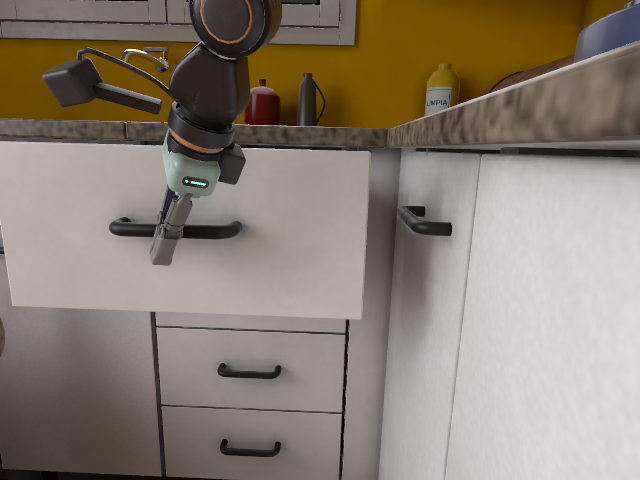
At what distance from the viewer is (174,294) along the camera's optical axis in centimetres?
41.7

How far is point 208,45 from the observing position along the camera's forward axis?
246 millimetres

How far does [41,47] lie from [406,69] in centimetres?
109.6

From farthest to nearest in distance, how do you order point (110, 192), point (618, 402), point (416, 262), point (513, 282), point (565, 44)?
1. point (565, 44)
2. point (416, 262)
3. point (110, 192)
4. point (513, 282)
5. point (618, 402)

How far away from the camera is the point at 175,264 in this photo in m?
0.409

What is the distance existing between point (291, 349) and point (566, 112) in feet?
2.302

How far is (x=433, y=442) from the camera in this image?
0.410 meters

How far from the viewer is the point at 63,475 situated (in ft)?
3.493

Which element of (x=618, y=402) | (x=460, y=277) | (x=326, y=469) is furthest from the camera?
(x=326, y=469)

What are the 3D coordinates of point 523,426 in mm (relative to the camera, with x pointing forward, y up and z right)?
(226, -104, 113)

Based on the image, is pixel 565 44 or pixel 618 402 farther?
pixel 565 44

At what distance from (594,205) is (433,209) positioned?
0.270 metres

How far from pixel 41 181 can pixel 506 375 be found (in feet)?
1.430

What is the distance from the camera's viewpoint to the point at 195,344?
791mm

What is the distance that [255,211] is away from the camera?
0.395 meters

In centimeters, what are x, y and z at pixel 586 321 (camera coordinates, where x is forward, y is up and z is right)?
(17.4, -3.5, 11.5)

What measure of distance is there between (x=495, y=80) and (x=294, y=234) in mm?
1074

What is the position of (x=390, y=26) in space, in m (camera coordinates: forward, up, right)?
(1.176, 0.619, 0.204)

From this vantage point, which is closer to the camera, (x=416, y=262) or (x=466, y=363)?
(x=466, y=363)

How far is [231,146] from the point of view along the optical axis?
12.31 inches

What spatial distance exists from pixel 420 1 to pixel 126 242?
3.694 ft

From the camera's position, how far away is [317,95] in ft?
4.017

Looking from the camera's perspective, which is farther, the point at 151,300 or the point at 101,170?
the point at 151,300
